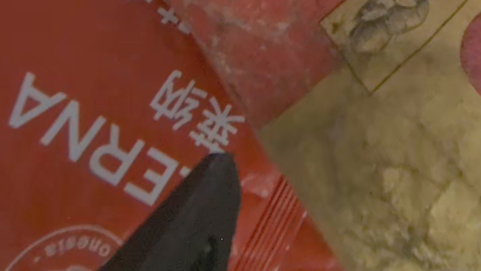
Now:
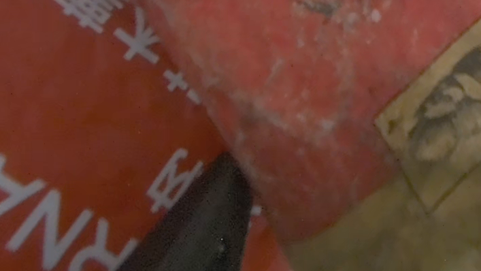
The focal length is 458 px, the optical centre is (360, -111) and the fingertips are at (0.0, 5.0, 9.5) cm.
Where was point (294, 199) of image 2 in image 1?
[260, 86]
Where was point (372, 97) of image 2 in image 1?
[318, 6]
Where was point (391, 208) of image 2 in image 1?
[339, 90]
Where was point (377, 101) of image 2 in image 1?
[322, 8]
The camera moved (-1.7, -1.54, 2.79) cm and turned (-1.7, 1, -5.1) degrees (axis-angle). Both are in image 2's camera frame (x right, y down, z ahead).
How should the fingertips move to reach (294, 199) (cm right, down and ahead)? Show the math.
In image 1: (260, 86)
Lens distortion: small
Corrected for the turn = (260, 86) rotated by (1.7, -1, 5.1) degrees = (236, 61)
Shift in y = 61 - 199 = -138 px
Pixels from centre = 61 - (-111) = 172 px
Depth = (focal length × move down - pixels from centre × move ahead) / shift = (458 × (-1.54) - 172 × 2.79) / (-138) = (-705.32 - 479.88) / (-138) = -1185.2 / (-138) = 8.6 cm
Right of the camera ≈ -1.3 cm
Down from the camera ≈ 5.4 cm
Offset = (right, down, depth) - fingertips = (-1.3, 5.4, 8.6) - (0.0, 5.0, 9.5) = (-1.3, 0.4, -0.9) cm
Between the fingers? yes
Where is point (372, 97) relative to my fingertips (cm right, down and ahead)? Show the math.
In image 1: (318, 6)
Lens distortion: small
Corrected for the turn = (318, 6) rotated by (1.7, -1, 5.1) degrees = (301, -13)
Shift in y = -13 - 97 = -110 px
Pixels from centre = -13 - (-111) = 98 px
Depth = (focal length × move down - pixels from centre × move ahead) / shift = (458 × (-1.54) - 98 × 2.79) / (-110) = (-705.32 - 273.42) / (-110) = -978.74 / (-110) = 8.9 cm
Right of the camera ≈ 0.2 cm
Down from the camera ≈ 3.8 cm
Offset = (right, down, depth) - fingertips = (0.2, 3.8, 8.9) - (0.0, 5.0, 9.5) = (0.2, -1.2, -0.6) cm
Between the fingers? maybe
